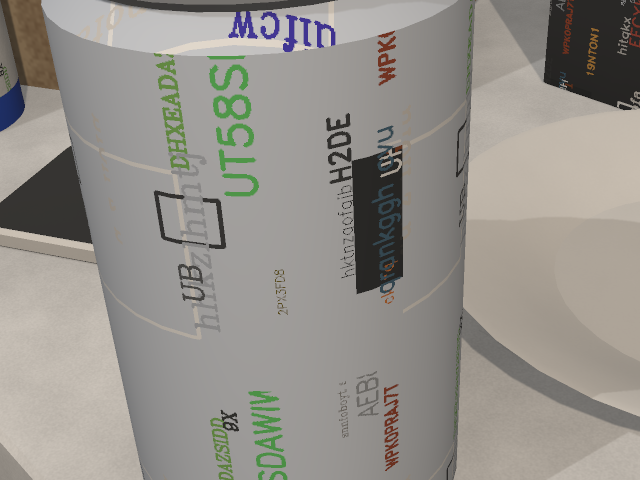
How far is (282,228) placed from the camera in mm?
164

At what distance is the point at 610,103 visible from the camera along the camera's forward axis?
1.378 ft

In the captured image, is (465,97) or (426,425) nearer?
(465,97)

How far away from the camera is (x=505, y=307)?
27.8 cm

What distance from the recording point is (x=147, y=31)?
0.150m

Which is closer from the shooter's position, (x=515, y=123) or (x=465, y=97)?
(x=465, y=97)

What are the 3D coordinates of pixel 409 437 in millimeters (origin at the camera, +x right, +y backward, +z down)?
(19, -204, 42)

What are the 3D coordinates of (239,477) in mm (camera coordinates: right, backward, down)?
(-17, -198, 49)

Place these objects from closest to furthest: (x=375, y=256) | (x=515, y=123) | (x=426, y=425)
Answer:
(x=375, y=256) → (x=426, y=425) → (x=515, y=123)

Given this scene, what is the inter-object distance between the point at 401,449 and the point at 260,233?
66 mm

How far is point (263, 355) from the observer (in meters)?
0.179

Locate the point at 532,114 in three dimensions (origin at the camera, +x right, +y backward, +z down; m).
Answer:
(0.093, -0.418, -0.055)

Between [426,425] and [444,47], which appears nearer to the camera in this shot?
[444,47]

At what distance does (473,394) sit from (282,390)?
102 millimetres

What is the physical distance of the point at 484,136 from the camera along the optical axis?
0.403 metres

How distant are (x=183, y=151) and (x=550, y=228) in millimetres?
200

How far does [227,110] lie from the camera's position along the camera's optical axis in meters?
0.152

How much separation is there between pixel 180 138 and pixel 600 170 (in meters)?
0.233

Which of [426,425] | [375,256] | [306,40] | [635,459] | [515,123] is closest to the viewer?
[306,40]

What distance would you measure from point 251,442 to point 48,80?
32.0 cm

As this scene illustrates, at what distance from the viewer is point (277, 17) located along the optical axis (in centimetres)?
14.8

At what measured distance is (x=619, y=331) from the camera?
0.933ft

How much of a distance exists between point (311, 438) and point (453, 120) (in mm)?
69
